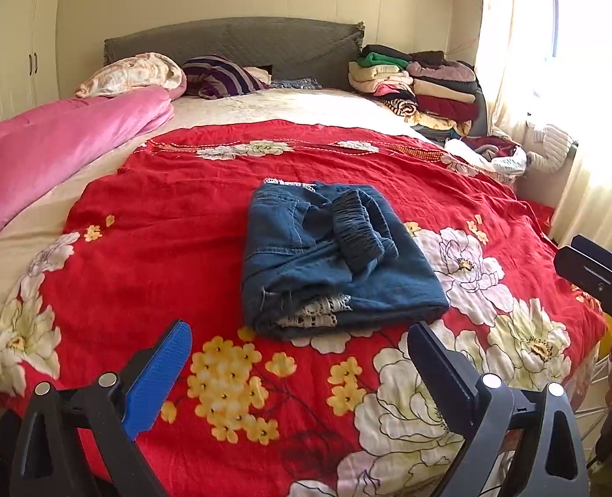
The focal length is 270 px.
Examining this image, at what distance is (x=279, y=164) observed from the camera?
1.514 feet

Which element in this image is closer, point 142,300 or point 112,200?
point 142,300

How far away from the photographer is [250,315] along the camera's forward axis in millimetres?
197

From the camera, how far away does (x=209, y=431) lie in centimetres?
15.2

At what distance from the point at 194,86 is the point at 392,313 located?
166.6cm

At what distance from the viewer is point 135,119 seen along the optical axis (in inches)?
25.47

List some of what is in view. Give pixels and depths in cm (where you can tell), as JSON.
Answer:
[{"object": "rolled pink quilt", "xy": [44, 154]}, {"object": "bed", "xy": [285, 106], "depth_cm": 104.6}, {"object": "pants", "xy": [337, 263], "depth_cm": 22.3}, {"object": "red floral blanket", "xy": [162, 241], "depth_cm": 28.5}, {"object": "striped pillow", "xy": [223, 77], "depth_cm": 126.9}, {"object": "floral pillow", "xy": [131, 73], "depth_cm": 81.4}]

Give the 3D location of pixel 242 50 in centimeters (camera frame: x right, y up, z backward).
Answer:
(-46.5, 147.9, -156.4)

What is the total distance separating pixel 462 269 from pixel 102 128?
875mm

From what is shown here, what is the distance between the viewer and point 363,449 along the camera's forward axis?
15.4 cm

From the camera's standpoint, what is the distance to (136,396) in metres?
0.062

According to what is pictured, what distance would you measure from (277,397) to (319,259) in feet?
0.381

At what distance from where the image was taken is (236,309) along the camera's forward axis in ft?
0.747

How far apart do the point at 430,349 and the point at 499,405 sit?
0.040 m

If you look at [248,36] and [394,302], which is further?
[248,36]

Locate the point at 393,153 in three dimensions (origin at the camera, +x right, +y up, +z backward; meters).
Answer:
(0.207, 0.223, -0.584)

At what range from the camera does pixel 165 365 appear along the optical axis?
3.32 inches
